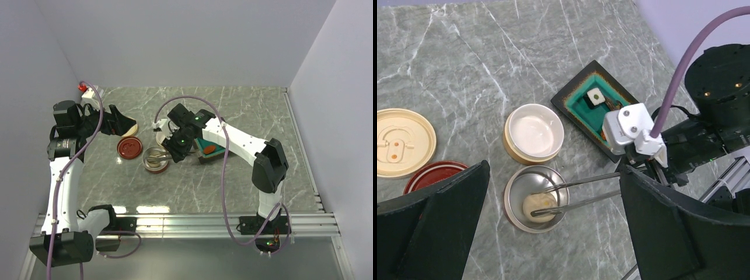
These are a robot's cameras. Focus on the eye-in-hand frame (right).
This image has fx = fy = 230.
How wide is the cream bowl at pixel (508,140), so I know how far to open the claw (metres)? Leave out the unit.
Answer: 0.117
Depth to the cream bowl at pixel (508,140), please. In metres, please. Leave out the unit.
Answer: 0.413
